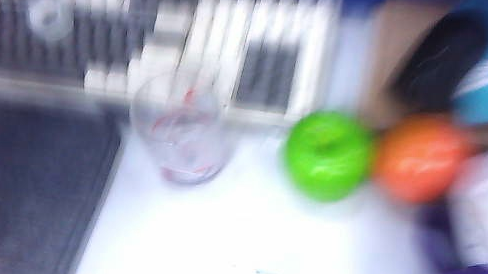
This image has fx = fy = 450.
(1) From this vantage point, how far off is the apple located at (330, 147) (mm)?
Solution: 385 mm
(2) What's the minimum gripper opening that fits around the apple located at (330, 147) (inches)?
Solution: 3.0 in
